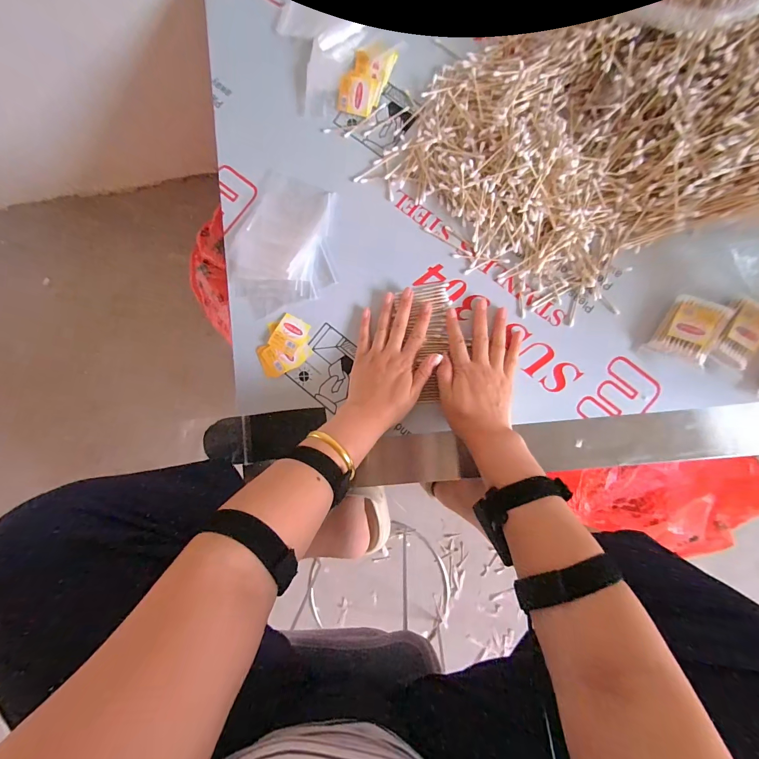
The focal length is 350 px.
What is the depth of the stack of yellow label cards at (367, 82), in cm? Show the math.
Opposite edges: (378, 47), (350, 115)
True size ≈ 10.0 cm
Size in the image = √((378 − 350)² + (115 − 47)²) = 74 px
Distance = focal length × true size / size in the image = 350 × 10.0 / 74 = 47.3 cm
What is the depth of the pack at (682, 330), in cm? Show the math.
Opposite edges: (642, 348), (733, 311)
True size ≈ 11.6 cm
Size in the image = √((733 − 642)² + (348 − 311)²) = 98 px
Distance = focal length × true size / size in the image = 350 × 11.6 / 98 = 41.4 cm
